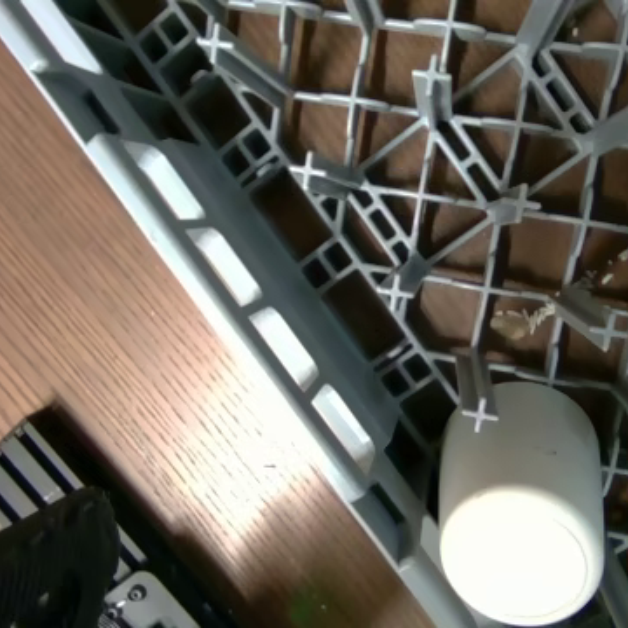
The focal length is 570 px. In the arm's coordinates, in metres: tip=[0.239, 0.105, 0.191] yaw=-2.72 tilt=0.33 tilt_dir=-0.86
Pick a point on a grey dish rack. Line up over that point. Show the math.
Grey dish rack: at (206, 218)
Where the gripper would land: (415, 328)
Gap right in the image: about -0.085 m
Gap up in the image: about 0.051 m
Image right, in the arm's axes = (cos(yaw), sin(yaw)) = (cos(-2.72), sin(-2.72)) = (-0.912, -0.409)
Image up, in the arm's axes = (-sin(yaw), cos(yaw)) = (0.409, -0.912)
Move = gap right * image right + gap up * image up = -0.085 * (-0.912, -0.409) + 0.051 * (0.409, -0.912) = (0.098, -0.012) m
Target = tip + move = (0.239, 0.105) + (0.098, -0.012) = (0.337, 0.093) m
Distance to move = sqrt(0.098^2 + (-0.012)^2) = 0.099 m
Lined up before moving (within 0.02 m)? 0.099 >= 0.02, so no
